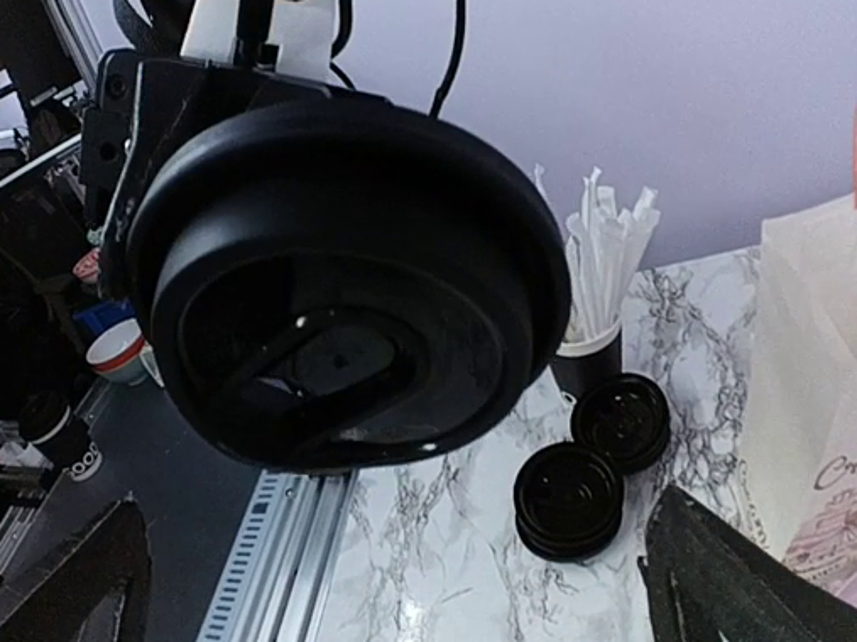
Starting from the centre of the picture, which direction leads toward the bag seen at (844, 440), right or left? right
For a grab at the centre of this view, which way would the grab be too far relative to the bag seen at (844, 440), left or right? left
